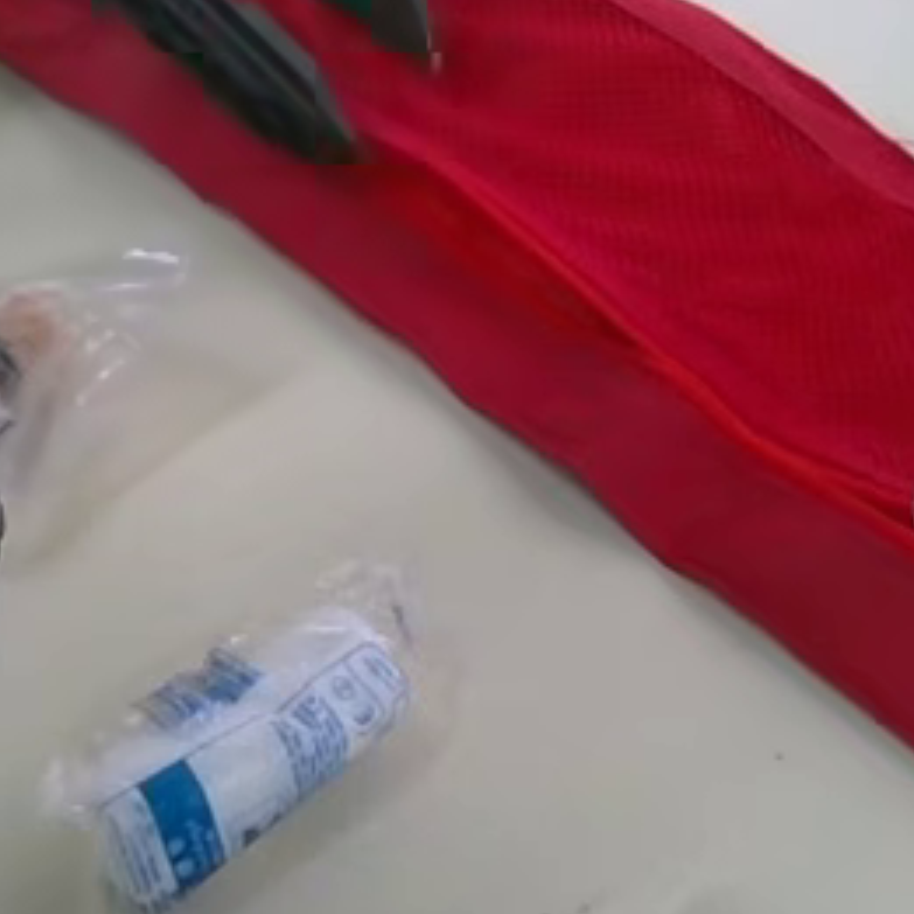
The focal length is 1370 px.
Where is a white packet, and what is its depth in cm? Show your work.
Position in the image: (218, 758)
Endpoints: (200, 658), (306, 797)
Apparent size = sqrt((306 - 200)^2 + (797 - 658)^2) = 175 px
Real size ≈ 3.5 cm
Depth = focal length * real size / apparent size = 1370 * 3.5 / 175 = 27.4 cm
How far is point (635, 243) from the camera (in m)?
0.36
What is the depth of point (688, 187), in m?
0.38
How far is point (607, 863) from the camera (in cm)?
26.3
